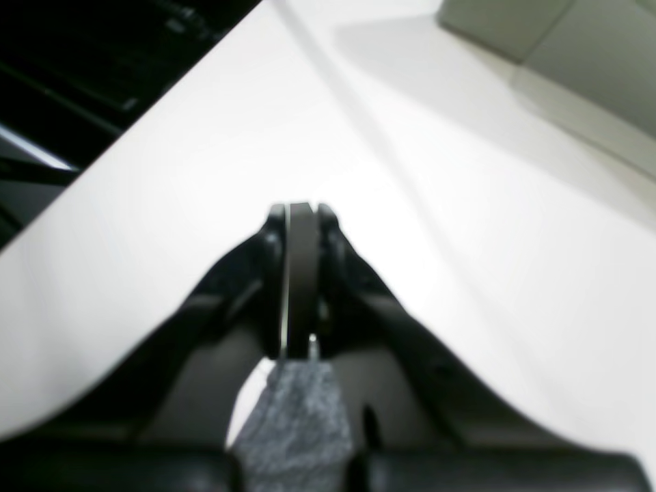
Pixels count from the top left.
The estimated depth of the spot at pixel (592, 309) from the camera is 12 in.
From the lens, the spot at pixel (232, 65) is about 14 in away.
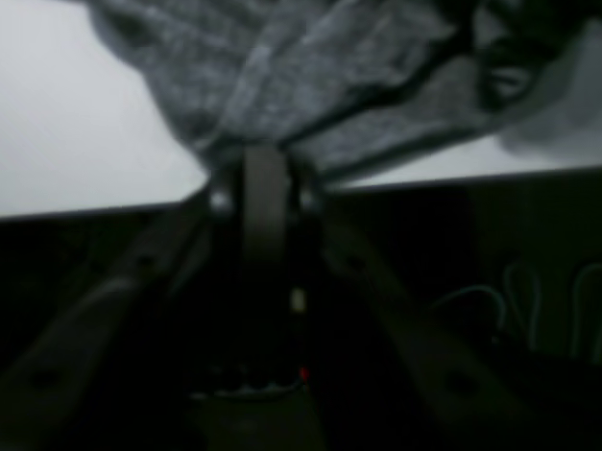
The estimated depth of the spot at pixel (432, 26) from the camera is 6 in.
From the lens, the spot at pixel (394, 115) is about 6 in away.
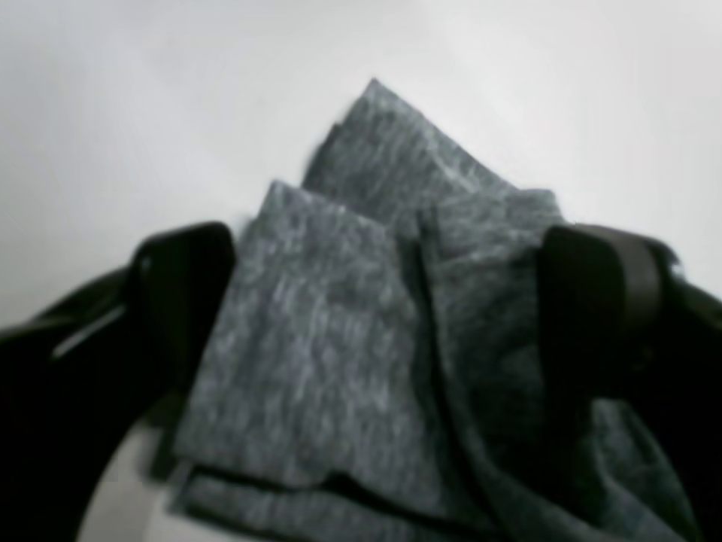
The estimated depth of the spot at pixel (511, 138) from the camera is 6 in.
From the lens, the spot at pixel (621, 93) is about 7 in away.
